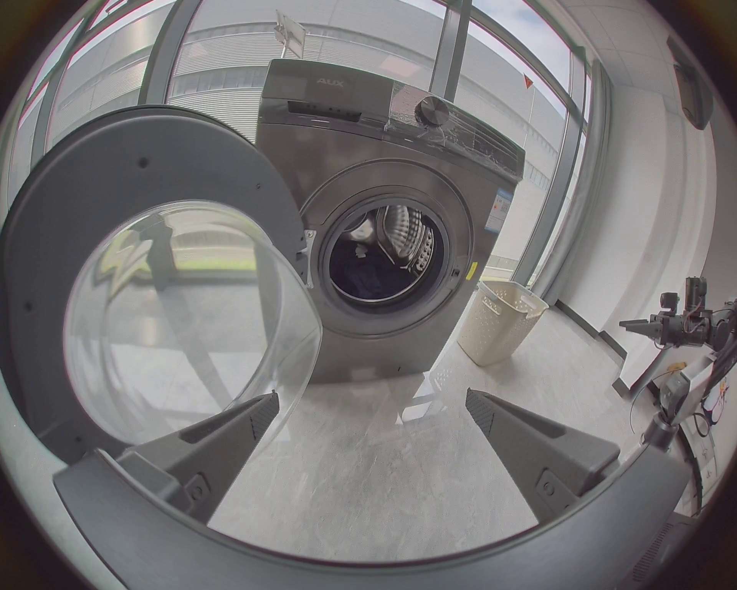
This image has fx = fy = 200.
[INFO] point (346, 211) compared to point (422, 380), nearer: point (346, 211)
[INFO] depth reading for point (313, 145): 10.9 in
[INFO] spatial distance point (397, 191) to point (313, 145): 7.0 in
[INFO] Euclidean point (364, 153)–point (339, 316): 14.5 in
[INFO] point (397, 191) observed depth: 14.3 in
